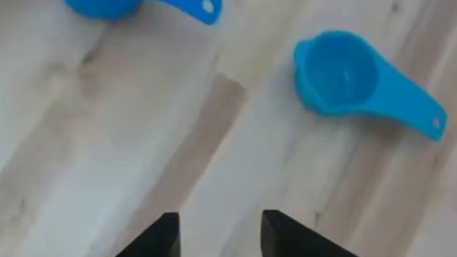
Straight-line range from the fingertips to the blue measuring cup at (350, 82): 27.5 cm.
